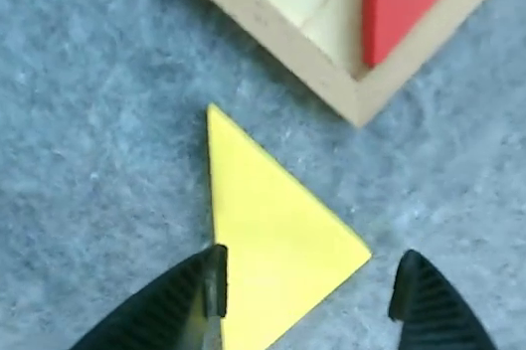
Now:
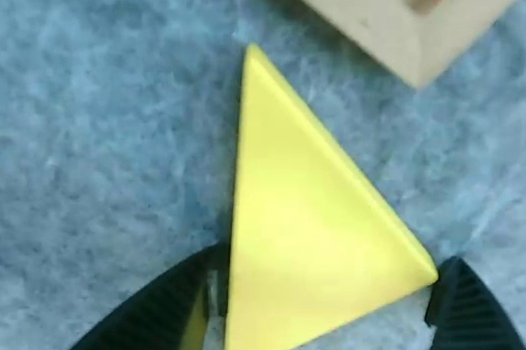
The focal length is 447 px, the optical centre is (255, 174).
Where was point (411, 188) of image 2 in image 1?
[356, 204]
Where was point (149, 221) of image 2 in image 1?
[161, 229]
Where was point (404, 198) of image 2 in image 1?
[352, 212]
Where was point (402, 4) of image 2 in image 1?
[346, 75]
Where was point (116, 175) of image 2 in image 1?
[141, 189]
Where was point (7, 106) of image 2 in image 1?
[67, 132]
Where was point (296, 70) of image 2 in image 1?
[279, 115]
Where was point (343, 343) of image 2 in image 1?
[307, 342]
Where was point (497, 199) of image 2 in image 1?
[415, 213]
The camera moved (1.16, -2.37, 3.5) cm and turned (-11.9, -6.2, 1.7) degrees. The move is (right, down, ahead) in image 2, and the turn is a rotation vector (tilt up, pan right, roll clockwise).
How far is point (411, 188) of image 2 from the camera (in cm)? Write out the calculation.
Match in image 1: (356, 204)
Lens distortion: small
Without the rotation = (356, 204) rotated by (11.9, 6.2, -1.7) degrees = (409, 106)
Shift in y = 106 - 188 = -82 px
Pixels from centre = 106 - 174 = -68 px
Depth = (focal length * move down - pixels from centre * move ahead) / shift = (447 * (-2.37) - (-68) * 3.5) / (-82) = (-1059.39 - (-238)) / (-82) = -821.39 / (-82) = 10.0 cm
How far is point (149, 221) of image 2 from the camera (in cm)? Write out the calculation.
Match in image 1: (161, 229)
Lens distortion: small
Without the rotation = (161, 229) rotated by (11.9, 6.2, -1.7) degrees = (211, 138)
Shift in y = 138 - 221 = -83 px
Pixels from centre = 138 - 174 = -36 px
Depth = (focal length * move down - pixels from centre * move ahead) / shift = (447 * (-2.37) - (-36) * 3.5) / (-83) = (-1059.39 - (-126)) / (-83) = -933.39 / (-83) = 11.2 cm
